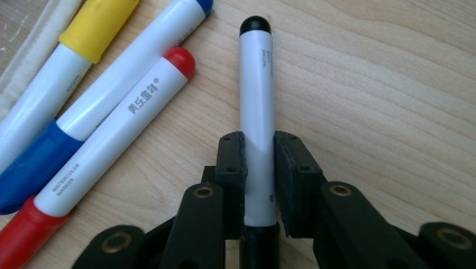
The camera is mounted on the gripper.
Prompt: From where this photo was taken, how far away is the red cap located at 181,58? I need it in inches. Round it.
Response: Somewhere near 4 in.

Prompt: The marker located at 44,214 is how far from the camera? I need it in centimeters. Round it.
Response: Its depth is about 10 cm.

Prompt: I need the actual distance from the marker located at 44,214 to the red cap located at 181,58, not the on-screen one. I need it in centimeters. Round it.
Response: 9 cm or so.

